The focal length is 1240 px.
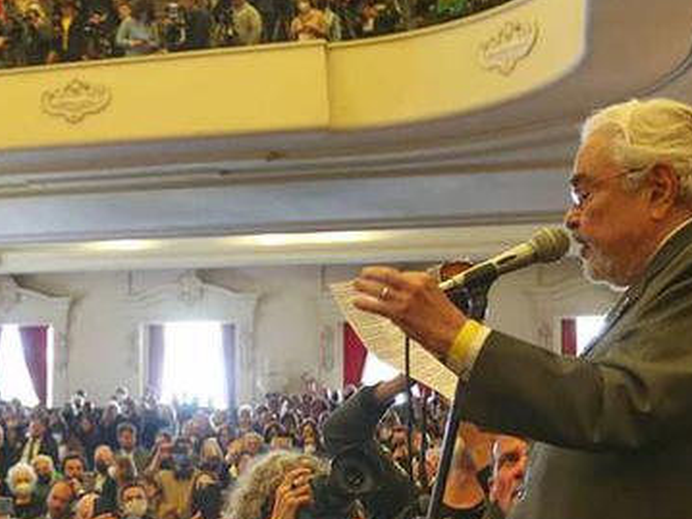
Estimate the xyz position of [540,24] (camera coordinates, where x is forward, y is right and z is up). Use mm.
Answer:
(7532, 1013, 1302)

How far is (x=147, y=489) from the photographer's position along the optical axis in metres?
6.85

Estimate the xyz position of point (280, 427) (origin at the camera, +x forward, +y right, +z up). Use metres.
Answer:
(10.56, -0.56, -1.40)

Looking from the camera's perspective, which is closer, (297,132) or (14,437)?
(297,132)

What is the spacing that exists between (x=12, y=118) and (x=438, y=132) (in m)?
3.10

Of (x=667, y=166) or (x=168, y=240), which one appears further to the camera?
(x=168, y=240)

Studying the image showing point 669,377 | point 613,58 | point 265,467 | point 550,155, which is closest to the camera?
point 669,377

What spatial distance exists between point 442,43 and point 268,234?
6.39 meters

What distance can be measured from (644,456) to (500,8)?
693 centimetres

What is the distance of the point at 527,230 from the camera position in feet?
50.7

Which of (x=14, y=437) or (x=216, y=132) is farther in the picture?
(x=14, y=437)

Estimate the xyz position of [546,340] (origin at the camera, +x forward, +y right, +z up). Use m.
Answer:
(18.31, 2.59, -1.13)

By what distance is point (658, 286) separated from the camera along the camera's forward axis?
1.40 meters

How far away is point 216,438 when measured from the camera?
9.77 metres

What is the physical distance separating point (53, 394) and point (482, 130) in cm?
1169

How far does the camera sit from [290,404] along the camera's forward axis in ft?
42.3

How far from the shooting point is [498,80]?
806cm

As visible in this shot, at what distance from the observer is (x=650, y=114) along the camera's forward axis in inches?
59.9

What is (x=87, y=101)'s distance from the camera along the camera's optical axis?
9.13 meters

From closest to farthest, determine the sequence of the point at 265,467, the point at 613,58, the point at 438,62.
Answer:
1. the point at 265,467
2. the point at 613,58
3. the point at 438,62

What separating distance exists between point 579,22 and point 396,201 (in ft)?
18.3

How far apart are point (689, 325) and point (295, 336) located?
17.7 meters

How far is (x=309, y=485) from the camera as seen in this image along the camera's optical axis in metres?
2.82
